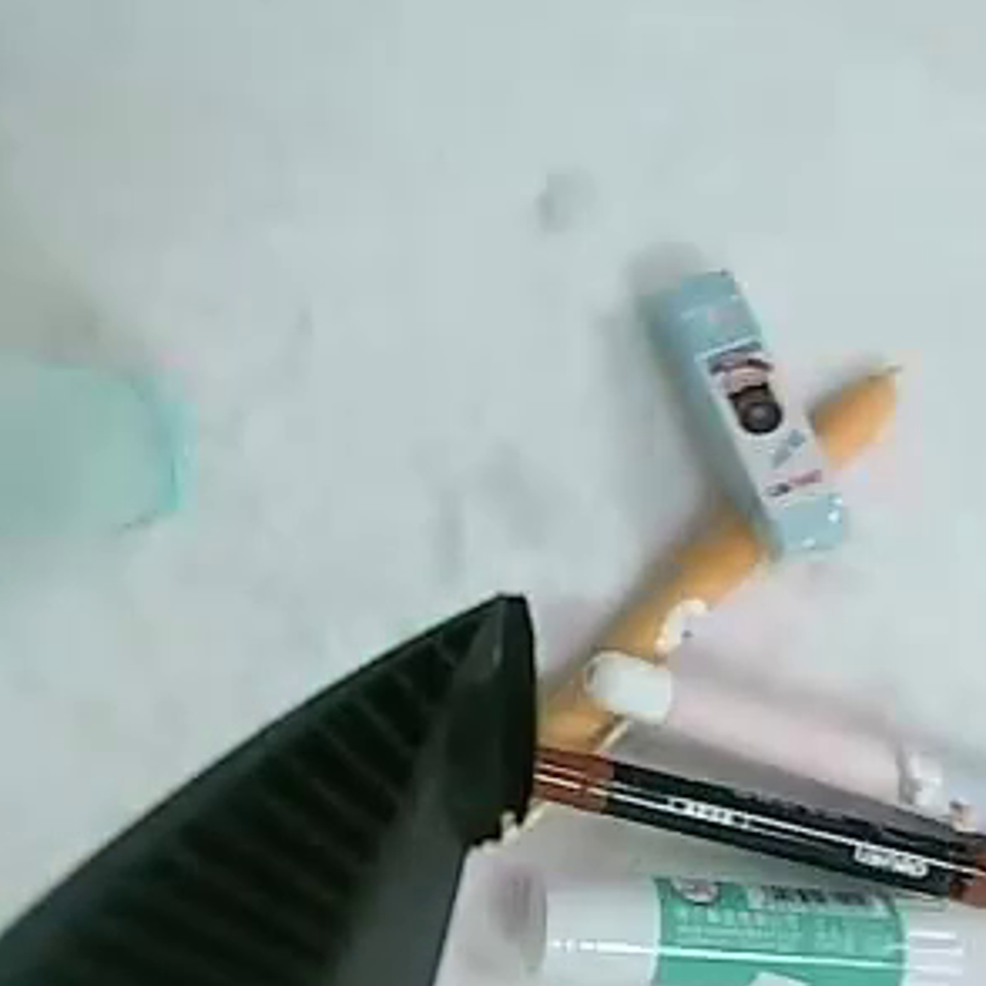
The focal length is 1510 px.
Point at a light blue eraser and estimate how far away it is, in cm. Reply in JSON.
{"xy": [756, 434], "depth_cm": 28.7}
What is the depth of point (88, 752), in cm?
27.2
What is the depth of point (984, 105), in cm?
33.8
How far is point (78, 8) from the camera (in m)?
0.298
